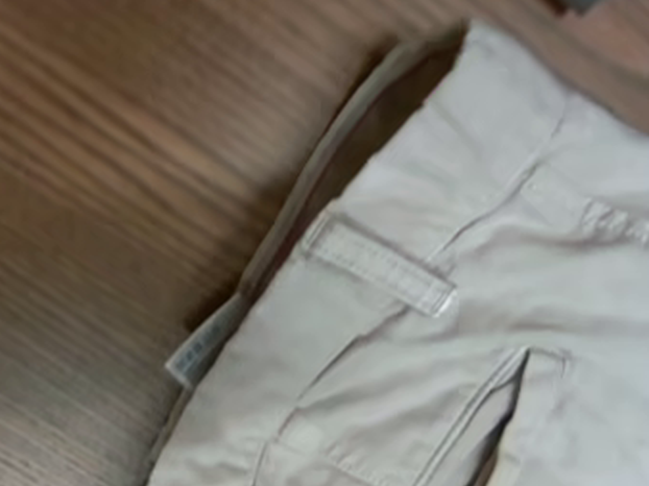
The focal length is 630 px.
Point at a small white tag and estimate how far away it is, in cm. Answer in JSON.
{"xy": [194, 354], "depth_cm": 22.5}
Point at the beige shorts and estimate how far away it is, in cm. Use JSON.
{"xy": [528, 323], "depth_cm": 22.1}
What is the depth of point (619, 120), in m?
0.212
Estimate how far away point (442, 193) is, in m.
0.201
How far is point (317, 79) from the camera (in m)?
0.214
